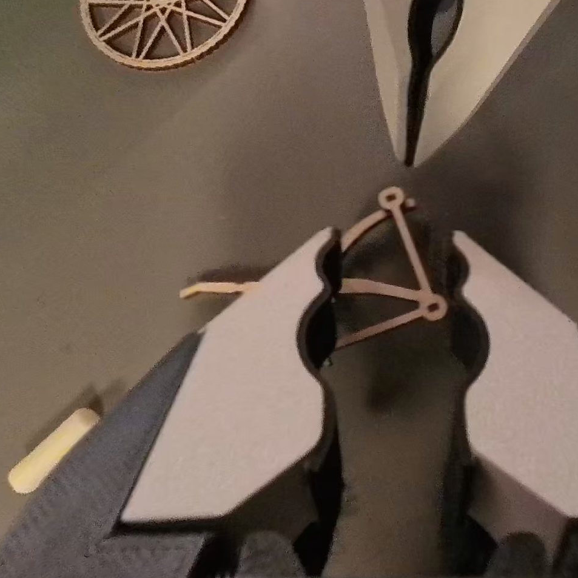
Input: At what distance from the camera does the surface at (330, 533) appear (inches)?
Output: Close to 5.6 inches.
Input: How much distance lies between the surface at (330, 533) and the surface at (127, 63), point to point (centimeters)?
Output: Close to 17.6 centimeters.
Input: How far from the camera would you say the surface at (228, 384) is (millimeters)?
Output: Somewhere near 88 millimeters.
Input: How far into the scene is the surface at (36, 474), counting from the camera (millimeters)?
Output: Maybe 168 millimeters.
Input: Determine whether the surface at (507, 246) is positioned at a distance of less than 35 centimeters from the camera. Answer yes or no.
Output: yes
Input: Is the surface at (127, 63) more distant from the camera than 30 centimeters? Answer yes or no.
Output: no
